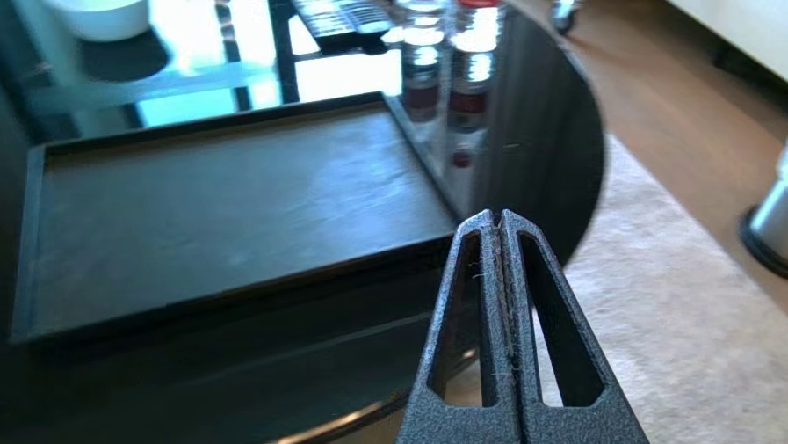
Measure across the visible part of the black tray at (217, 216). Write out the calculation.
Actual size: about 34.6 cm
Opposite edges: (20, 249), (432, 182)
Apparent size = sqrt((432 - 20)^2 + (249 - 182)^2) = 417 px
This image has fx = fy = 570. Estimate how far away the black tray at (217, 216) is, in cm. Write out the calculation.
Distance from the camera = focal length * actual size / apparent size = 570 * 34.6 / 417 = 47.3 cm
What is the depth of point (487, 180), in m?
0.561
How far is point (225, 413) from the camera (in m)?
0.378
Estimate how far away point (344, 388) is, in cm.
39.5
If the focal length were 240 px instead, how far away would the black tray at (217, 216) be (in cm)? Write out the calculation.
Distance from the camera = focal length * actual size / apparent size = 240 * 34.6 / 417 = 19.9 cm
